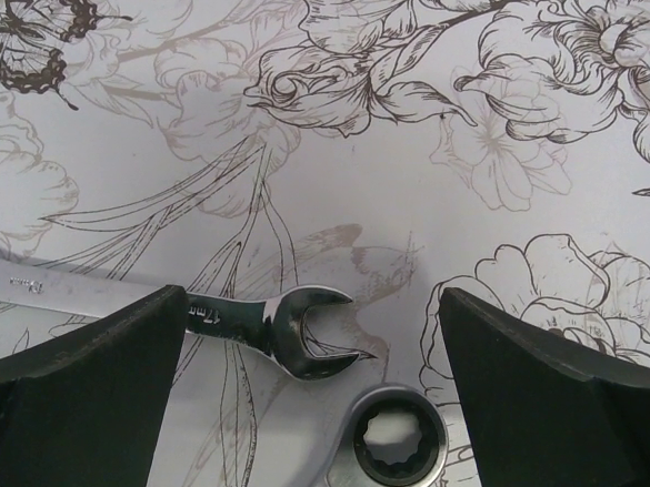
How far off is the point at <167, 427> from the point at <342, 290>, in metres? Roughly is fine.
0.08
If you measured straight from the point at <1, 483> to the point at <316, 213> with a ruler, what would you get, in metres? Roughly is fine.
0.12
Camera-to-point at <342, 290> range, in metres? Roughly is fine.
0.17
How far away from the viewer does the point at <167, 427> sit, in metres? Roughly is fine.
0.16
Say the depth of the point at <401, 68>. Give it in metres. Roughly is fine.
0.18
